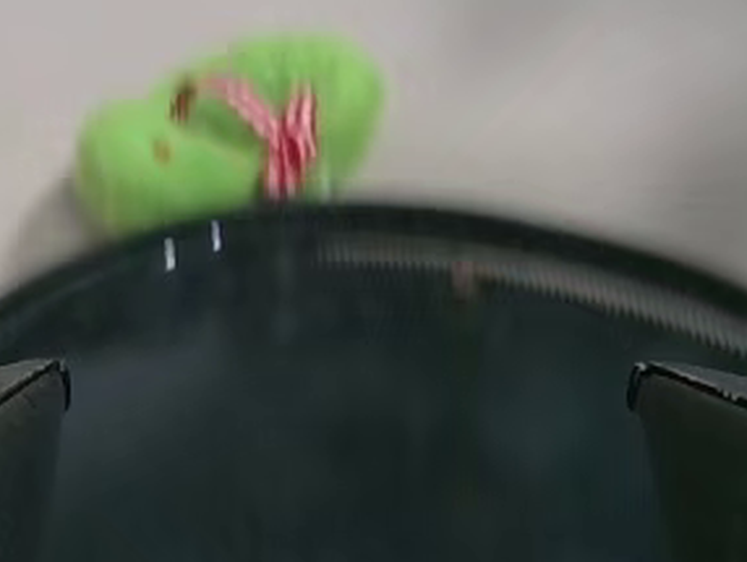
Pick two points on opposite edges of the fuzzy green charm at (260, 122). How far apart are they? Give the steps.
Physical span ≈ 6.6 cm
Opposite edges: (80, 154), (381, 101)
Span in the image = sqrt((381 - 80)^2 + (154 - 101)^2) = 306 px
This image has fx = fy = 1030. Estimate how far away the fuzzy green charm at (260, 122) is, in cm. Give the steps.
Depth = focal length * physical span / span in the image = 1030 * 6.6 / 306 = 22.2 cm
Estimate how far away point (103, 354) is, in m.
0.184
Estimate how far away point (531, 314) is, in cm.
18.6
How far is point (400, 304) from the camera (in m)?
0.188
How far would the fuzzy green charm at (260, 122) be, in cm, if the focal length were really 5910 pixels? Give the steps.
Depth = focal length * physical span / span in the image = 5910 * 6.6 / 306 = 127.5 cm
